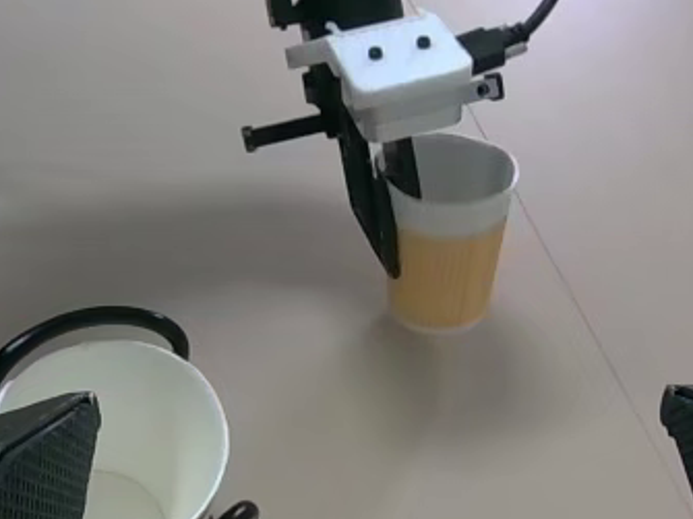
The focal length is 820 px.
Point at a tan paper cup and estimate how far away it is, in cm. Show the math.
Location: (454, 226)
Opposite edges: (420, 330), (463, 138)
Span in the image = √((463 − 420)² + (330 − 138)²) = 197 px
Physical span ≈ 10.3 cm
Distance = focal length × physical span / span in the image = 820 × 10.3 / 197 = 42.9 cm
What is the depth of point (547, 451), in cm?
43.8
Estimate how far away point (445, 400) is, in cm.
43.8
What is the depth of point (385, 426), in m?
0.417
